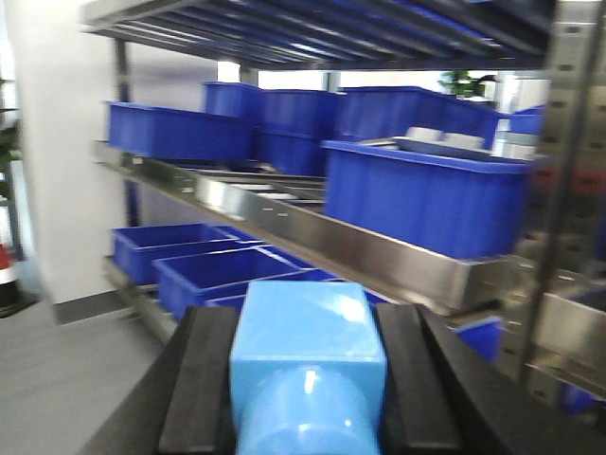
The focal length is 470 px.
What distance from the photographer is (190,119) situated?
1.65 m

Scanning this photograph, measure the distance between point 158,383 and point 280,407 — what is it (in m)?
0.02

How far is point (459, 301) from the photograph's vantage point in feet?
2.43

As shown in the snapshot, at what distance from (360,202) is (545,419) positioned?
2.701 feet

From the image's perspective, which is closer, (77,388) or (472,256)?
(472,256)

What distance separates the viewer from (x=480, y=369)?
0.09 metres

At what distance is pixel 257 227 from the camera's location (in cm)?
110.3

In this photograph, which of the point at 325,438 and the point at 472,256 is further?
the point at 472,256

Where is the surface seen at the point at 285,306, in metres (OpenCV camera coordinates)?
(-0.004, 0.021, 0.106)

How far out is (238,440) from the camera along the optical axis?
0.09 m

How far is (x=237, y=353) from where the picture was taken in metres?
0.09

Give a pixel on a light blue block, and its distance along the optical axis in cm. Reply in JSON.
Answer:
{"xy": [309, 331], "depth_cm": 9.7}

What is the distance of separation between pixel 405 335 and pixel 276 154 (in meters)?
1.59

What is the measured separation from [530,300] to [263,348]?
29.41 inches

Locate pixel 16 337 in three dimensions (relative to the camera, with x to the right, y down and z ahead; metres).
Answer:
(-1.227, 0.541, 2.024)

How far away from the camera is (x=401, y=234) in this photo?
0.81m

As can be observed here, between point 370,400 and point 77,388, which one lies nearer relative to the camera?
point 370,400

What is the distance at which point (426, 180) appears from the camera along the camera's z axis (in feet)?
2.54
